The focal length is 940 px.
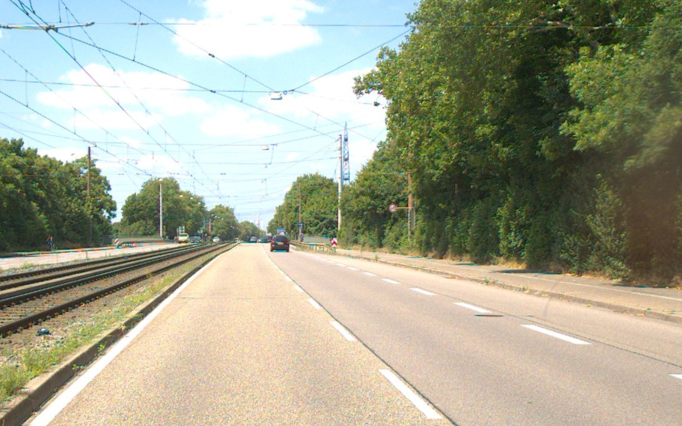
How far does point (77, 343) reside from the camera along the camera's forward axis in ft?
37.3

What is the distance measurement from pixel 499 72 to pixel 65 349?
2890 cm

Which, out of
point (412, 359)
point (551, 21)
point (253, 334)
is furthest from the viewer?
point (551, 21)

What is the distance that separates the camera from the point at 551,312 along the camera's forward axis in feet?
64.8

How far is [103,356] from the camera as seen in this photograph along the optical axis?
37.4ft

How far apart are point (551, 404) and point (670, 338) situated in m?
7.15

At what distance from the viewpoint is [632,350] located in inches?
524

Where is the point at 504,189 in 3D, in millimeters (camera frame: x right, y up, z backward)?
(7640, 1057, -44881)

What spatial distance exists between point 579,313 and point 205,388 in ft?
40.0

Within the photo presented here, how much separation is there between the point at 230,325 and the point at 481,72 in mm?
23543

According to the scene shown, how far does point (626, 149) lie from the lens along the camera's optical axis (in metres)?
27.1

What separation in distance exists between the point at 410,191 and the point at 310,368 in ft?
186

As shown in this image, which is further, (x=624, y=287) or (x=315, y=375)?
(x=624, y=287)

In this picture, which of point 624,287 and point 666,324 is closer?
point 666,324

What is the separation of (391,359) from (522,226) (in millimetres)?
30941

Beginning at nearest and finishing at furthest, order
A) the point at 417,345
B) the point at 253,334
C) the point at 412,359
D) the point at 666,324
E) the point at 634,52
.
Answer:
the point at 412,359 < the point at 417,345 < the point at 253,334 < the point at 666,324 < the point at 634,52

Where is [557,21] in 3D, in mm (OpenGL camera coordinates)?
(8286, 7019, -36905)

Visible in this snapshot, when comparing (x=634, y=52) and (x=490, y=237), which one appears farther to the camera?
(x=490, y=237)

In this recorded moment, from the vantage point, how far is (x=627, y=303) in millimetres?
21541

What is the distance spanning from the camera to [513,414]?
8263mm

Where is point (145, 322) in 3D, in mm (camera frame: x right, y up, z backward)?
(-3383, -1812, -15989)

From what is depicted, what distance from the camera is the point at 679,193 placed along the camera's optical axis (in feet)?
86.2

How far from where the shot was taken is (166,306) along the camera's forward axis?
767 inches
